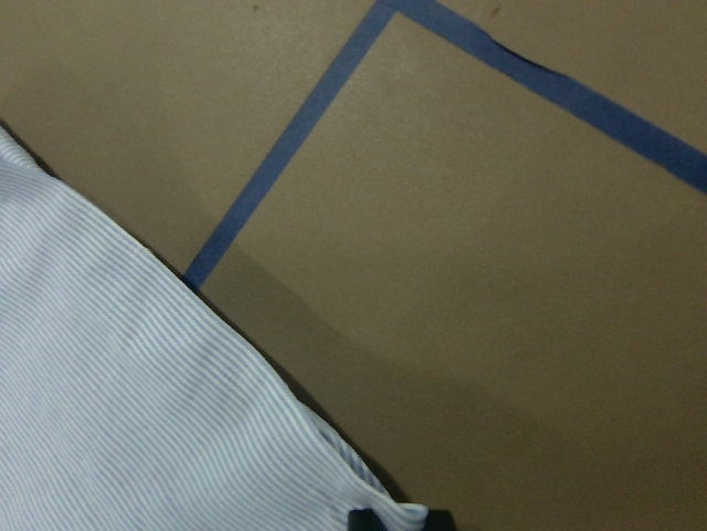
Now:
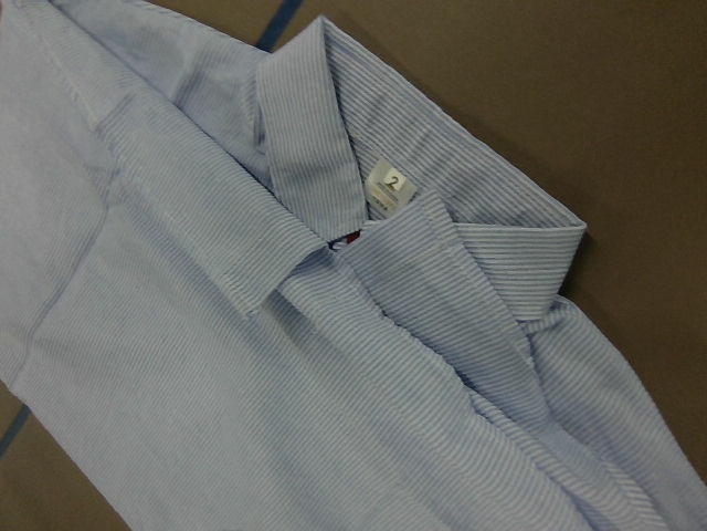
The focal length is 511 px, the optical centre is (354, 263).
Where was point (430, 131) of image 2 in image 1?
out of view
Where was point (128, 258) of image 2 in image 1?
out of view
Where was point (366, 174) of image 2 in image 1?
out of view
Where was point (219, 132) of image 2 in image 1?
out of view
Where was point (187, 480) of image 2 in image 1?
out of view
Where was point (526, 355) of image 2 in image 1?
out of view
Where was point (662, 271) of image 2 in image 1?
out of view
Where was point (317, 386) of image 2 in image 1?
out of view
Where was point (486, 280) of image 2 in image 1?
out of view
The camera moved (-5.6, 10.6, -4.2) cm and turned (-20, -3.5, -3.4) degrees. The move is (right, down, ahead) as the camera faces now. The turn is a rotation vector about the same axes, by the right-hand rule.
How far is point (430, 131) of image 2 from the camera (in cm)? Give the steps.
In image 1: out of view, so can't triangulate
Estimated depth ≈ 24.9 cm
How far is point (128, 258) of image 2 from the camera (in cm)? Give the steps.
In image 1: out of view, so can't triangulate
Estimated depth ≈ 34.7 cm
